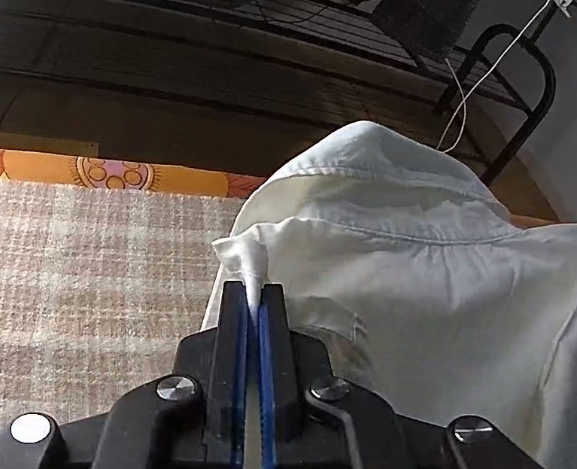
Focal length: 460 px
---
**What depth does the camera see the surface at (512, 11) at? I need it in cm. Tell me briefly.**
126.3 cm from the camera.

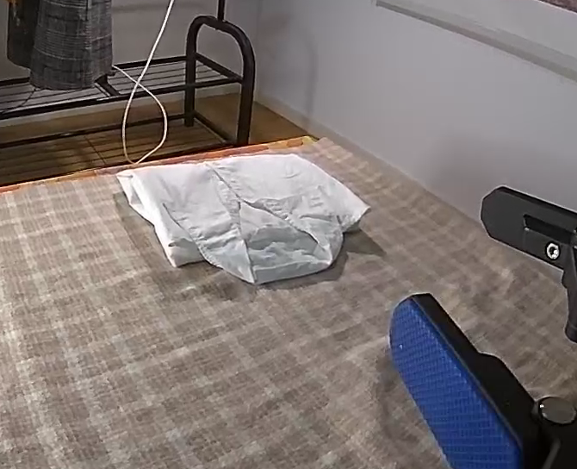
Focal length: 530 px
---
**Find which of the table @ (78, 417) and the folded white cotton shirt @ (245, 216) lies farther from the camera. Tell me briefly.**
The folded white cotton shirt is the more distant one.

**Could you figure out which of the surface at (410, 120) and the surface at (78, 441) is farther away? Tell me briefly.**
The surface at (410, 120) is more distant.

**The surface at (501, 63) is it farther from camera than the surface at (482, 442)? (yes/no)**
yes

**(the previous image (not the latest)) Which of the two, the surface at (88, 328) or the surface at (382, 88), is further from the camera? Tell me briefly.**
The surface at (382, 88) is deeper.

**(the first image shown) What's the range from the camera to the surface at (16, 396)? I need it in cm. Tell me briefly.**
Depth: 17.4 cm.

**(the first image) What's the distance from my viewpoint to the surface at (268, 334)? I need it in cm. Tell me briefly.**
10.9 cm from the camera.

